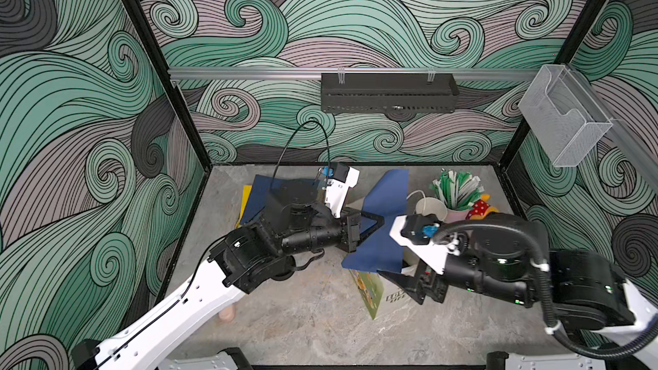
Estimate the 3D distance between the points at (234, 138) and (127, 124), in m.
0.392
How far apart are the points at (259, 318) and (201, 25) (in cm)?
82.9
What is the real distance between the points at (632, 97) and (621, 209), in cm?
26.4
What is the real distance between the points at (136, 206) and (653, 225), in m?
1.258
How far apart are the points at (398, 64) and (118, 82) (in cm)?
76.9
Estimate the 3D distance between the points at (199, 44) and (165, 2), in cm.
12.4
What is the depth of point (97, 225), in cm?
72.4
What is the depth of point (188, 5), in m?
0.838
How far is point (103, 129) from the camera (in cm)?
73.5
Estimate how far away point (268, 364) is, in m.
0.784
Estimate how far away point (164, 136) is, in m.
0.994
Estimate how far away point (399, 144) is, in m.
1.219
